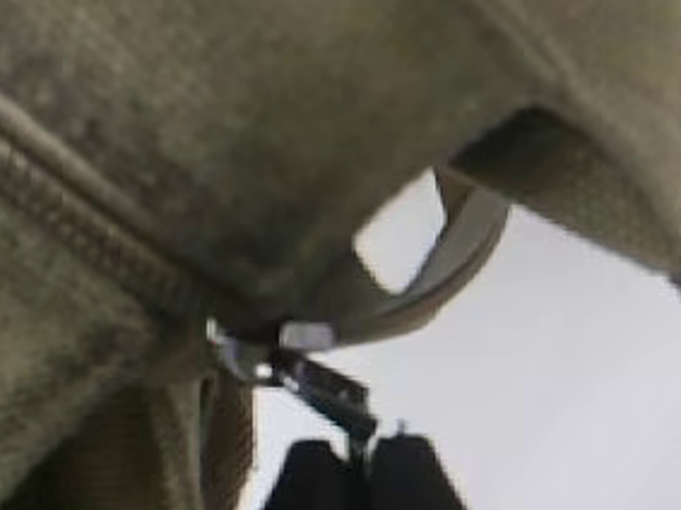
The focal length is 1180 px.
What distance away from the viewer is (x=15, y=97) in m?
0.080

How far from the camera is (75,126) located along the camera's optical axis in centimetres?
8.1

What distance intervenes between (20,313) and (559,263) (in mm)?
238

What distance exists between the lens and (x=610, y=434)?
325mm

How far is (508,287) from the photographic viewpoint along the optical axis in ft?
1.019

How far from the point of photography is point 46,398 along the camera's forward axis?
0.088 metres

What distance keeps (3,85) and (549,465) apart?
0.268 m

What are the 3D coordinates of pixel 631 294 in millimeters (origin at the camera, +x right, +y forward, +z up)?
(78, 314, -11)

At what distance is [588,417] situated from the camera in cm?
32.3

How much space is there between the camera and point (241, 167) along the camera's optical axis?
0.275 ft

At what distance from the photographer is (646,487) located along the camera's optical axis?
0.330m

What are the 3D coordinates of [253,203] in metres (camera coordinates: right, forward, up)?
(-0.006, 0.085, 0.004)

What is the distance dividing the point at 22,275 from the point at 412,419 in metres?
0.240

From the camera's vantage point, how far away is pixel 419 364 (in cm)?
31.4

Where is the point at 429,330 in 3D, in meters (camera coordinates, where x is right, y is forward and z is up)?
(0.024, 0.312, -0.020)

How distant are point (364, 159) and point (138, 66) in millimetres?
17
